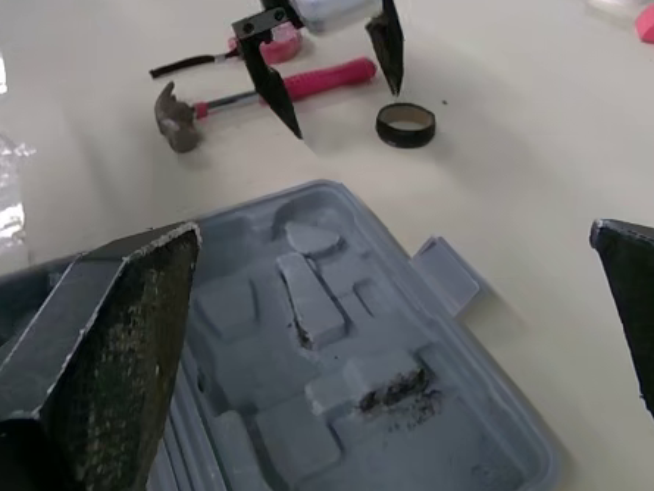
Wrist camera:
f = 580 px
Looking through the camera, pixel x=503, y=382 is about 23.7 centimetres away.
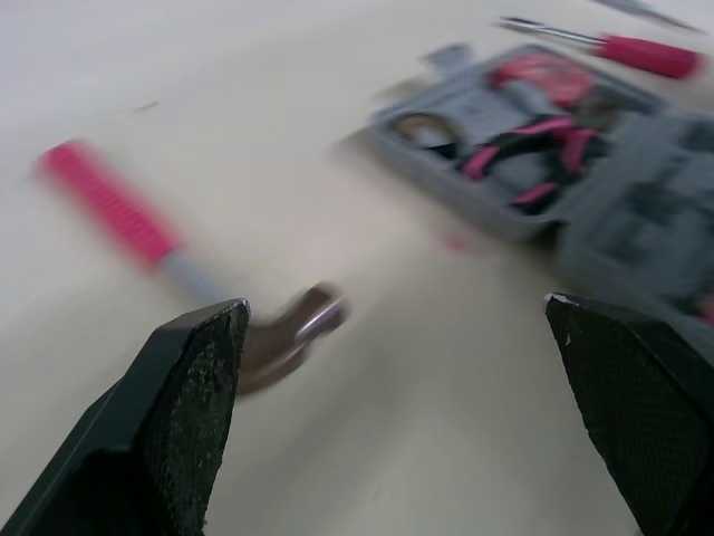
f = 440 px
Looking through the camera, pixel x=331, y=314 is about 17.1 centimetres away.
